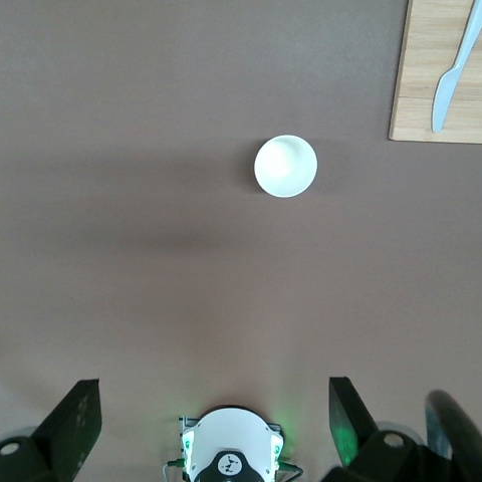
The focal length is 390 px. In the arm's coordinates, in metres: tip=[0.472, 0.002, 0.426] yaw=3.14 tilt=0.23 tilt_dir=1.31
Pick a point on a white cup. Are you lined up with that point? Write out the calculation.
White cup: pixel (285, 165)
Spot straight below the gripper: (246, 186)
Gap right in the picture ≈ 0.056 m
Gap up in the picture ≈ 0.031 m
Picture right, in the arm's axes = (cos(yaw), sin(yaw)) = (cos(3.14), sin(3.14)) = (-1.000, 0.002)
Picture up, in the arm's axes = (-sin(yaw), cos(yaw)) = (-0.002, -1.000)
Move = gap right · picture right + gap up · picture up = 0.056 · (-1.000, 0.002) + 0.031 · (-0.002, -1.000) = (-0.056, -0.031) m
Goal = tip + move = (0.472, 0.002) + (-0.056, -0.031) = (0.416, -0.029) m
Distance to move = √((-0.056)² + (-0.031)²) = 0.064 m
Lined up (within 0.02 m)? 0.064 ≥ 0.02, so no
